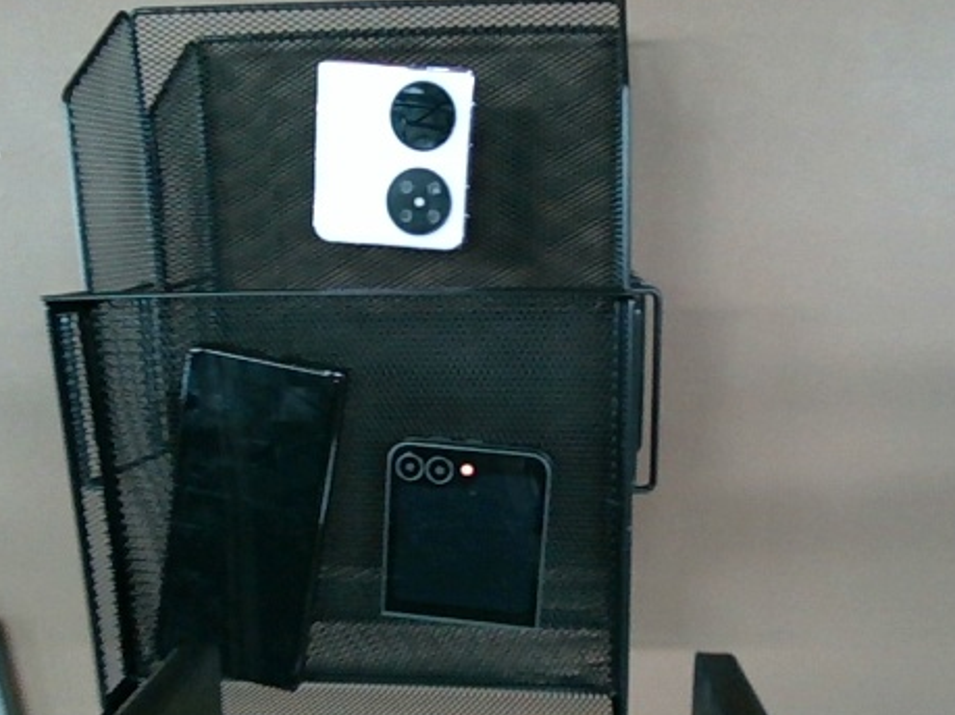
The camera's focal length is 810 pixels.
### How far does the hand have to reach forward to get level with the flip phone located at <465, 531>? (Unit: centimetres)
roughly 19.1 centimetres

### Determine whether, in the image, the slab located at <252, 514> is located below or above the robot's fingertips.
above

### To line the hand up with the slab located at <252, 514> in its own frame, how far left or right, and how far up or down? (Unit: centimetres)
left 10.9 centimetres / down 2.7 centimetres

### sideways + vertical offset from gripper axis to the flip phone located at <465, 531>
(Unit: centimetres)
left 1.0 centimetres / down 3.0 centimetres

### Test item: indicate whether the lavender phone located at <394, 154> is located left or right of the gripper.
left

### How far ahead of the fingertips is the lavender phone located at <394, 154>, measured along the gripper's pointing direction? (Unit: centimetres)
roughly 23.4 centimetres

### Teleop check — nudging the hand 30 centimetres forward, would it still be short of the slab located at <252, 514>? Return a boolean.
false

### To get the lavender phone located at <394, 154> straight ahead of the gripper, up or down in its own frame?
up

